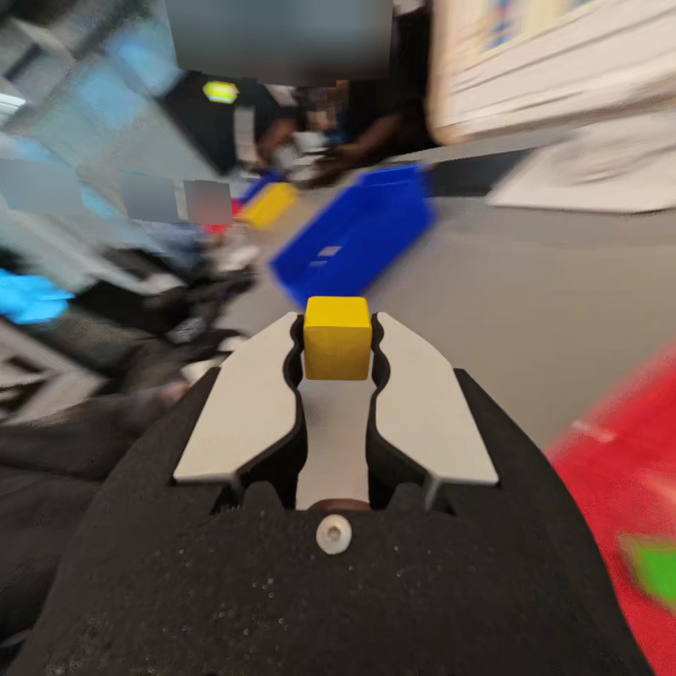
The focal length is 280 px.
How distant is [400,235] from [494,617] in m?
0.52

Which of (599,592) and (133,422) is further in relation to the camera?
(133,422)

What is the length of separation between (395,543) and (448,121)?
1.641ft

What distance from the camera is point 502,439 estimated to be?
7.0 cm

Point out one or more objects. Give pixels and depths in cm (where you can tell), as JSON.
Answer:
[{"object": "blue bin", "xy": [351, 234]}, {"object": "grey table", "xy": [530, 292], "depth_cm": 31.5}, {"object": "red bin", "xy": [629, 475]}, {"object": "yellow block", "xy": [337, 338], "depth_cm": 11.7}]

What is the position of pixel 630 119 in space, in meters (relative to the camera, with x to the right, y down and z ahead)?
(0.391, -0.292, 0.379)

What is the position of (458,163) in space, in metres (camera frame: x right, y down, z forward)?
(0.256, -0.370, 0.601)

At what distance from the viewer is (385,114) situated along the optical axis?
1.24 meters

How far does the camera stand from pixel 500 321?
1.032 ft

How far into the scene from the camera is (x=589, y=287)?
279 millimetres

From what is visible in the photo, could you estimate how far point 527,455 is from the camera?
0.07m

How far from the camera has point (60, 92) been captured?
3.34 meters

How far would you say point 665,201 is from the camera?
0.28 m

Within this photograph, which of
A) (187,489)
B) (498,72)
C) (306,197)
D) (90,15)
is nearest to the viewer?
(187,489)

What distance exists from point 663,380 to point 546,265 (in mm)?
235

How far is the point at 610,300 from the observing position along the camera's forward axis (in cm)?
26.2

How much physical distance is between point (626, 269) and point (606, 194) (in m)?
0.12
